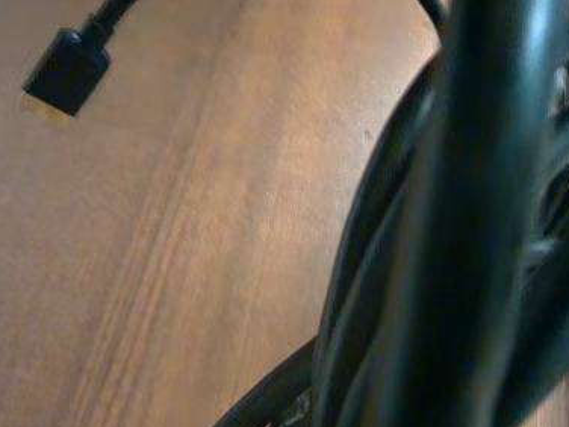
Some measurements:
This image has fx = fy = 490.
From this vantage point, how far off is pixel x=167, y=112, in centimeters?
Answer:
44.4 centimeters or so.
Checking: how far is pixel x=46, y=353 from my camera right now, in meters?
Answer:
The depth is 0.374 meters.
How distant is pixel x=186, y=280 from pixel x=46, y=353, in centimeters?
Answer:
roughly 10.7 centimeters
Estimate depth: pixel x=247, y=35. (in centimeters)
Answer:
About 47.1 centimeters from the camera.
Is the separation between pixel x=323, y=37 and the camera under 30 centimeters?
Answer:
No
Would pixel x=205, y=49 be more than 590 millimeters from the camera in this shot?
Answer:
No
